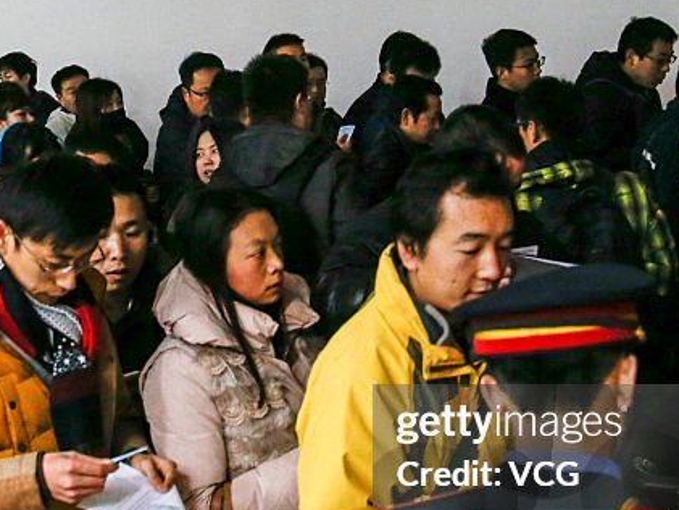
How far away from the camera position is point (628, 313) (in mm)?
1866

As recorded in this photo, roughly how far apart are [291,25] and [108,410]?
19.8ft

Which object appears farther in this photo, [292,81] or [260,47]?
[260,47]

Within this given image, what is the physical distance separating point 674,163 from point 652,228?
33.3 inches

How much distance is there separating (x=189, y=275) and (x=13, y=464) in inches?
23.0

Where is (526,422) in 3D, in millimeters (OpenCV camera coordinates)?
(234, 211, 1771)

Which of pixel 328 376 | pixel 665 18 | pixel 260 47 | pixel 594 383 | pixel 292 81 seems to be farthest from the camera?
pixel 260 47

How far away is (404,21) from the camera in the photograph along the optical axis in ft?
26.4

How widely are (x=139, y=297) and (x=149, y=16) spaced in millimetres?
5950

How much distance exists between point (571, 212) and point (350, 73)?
4543mm

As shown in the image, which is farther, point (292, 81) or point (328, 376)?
point (292, 81)

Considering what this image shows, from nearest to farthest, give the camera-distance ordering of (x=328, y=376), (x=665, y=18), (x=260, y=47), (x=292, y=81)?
(x=328, y=376), (x=292, y=81), (x=665, y=18), (x=260, y=47)

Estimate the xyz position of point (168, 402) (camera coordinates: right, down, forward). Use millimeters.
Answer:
(-332, 286, 2658)

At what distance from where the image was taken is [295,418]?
8.96 ft

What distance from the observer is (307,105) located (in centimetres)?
480

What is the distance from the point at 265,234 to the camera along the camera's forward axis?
9.16 ft

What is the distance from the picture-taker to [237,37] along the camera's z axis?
8.66 m

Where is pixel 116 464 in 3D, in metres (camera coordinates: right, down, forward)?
(-0.40, 0.37, 2.45)

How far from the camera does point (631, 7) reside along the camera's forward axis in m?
7.36

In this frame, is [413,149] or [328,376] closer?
[328,376]

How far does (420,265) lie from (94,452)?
73 cm

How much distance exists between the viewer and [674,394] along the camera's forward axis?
8.10 feet

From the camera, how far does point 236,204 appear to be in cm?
280
